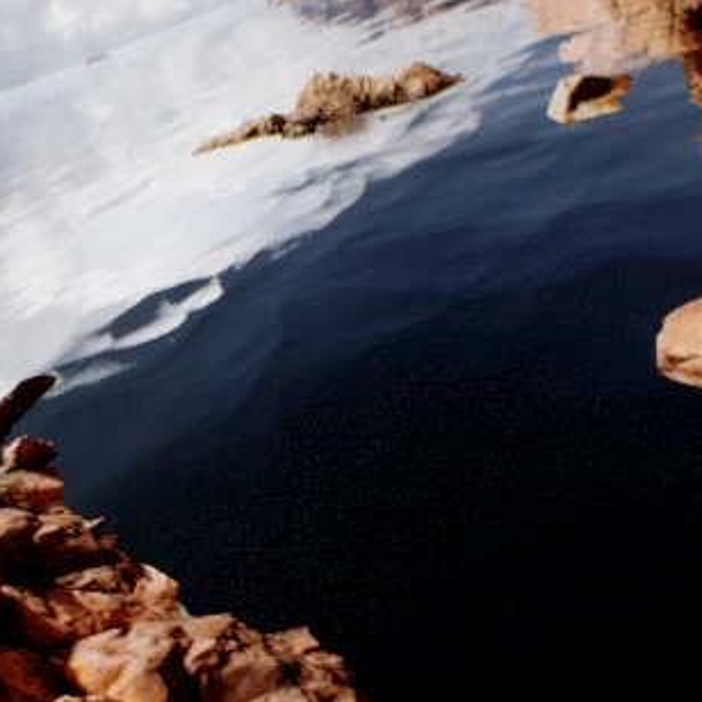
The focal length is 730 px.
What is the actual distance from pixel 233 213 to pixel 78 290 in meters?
7.92

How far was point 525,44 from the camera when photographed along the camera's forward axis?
1868 inches

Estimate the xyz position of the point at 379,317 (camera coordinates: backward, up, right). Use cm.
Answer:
(-1954, 77, 59)

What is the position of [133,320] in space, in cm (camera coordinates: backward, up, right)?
(-2464, 102, -763)

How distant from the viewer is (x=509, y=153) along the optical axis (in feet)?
95.5

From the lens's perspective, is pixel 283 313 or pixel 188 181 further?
pixel 188 181

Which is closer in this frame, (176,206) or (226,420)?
(226,420)

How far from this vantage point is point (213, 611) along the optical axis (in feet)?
37.3

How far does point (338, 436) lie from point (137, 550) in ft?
15.3

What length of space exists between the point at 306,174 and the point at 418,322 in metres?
18.8

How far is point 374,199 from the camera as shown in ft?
94.9

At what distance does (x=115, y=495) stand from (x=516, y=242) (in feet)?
42.5

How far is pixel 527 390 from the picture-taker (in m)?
14.9

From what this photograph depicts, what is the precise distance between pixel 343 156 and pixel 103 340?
17.4 m

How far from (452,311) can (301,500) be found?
7275 millimetres

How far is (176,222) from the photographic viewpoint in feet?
115

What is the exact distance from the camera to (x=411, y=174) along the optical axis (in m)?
30.5

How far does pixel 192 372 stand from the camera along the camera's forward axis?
773 inches

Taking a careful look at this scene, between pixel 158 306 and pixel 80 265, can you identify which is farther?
pixel 80 265

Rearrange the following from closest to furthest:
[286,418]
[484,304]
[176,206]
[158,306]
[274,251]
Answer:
[286,418] → [484,304] → [158,306] → [274,251] → [176,206]

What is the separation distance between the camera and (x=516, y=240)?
71.0 feet

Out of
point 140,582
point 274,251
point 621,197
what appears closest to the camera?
point 140,582

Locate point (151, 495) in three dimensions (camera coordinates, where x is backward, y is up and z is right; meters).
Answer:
(-14.78, -3.08, -4.27)
